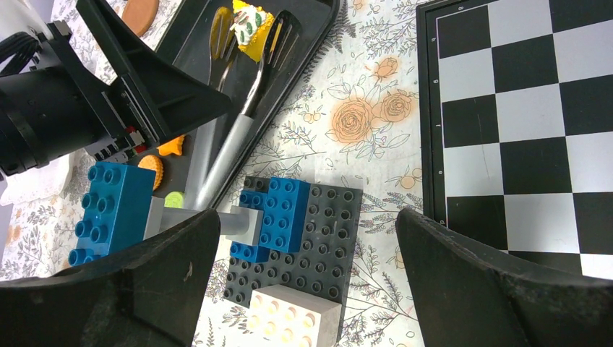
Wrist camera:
How far does the TCP still need to travel forward to reach the level of the black tray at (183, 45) in inches? Number only. 13.3
The gripper needs to line up with the black tray; what side-to-side move does that take in inches? Number only. Use signs: + is right. -6.9
